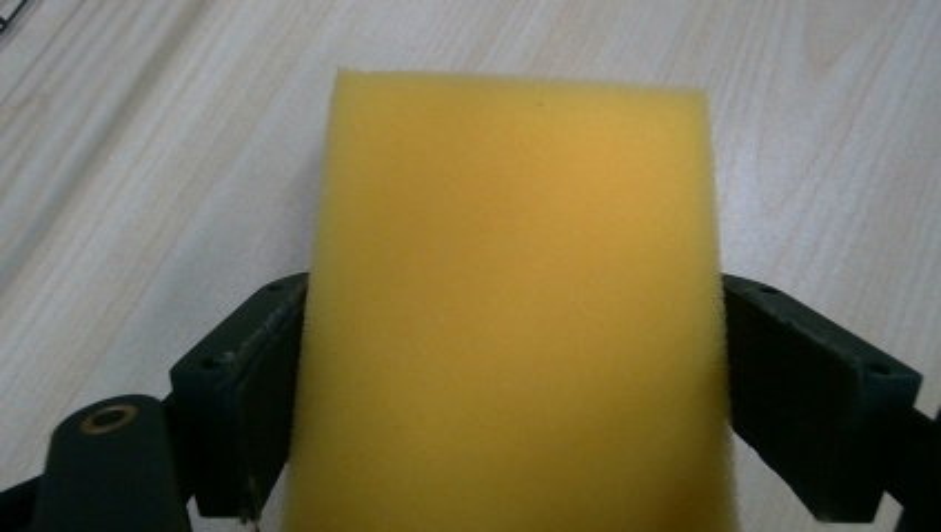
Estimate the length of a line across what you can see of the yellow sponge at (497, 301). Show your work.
Real size ≈ 6.6 cm
Opposite edges: (309, 301), (720, 301)
Size in pixels = 720 − 309 = 411 px
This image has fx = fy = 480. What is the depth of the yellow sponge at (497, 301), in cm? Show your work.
Depth = focal length × real size ÷ size in pixels = 480 × 6.6 ÷ 411 = 7.7 cm
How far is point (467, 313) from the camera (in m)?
0.07
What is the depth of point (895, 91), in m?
0.13
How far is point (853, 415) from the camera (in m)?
0.06
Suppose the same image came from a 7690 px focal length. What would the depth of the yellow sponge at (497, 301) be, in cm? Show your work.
Depth = focal length × real size ÷ size in pixels = 7690 × 6.6 ÷ 411 = 123.5 cm
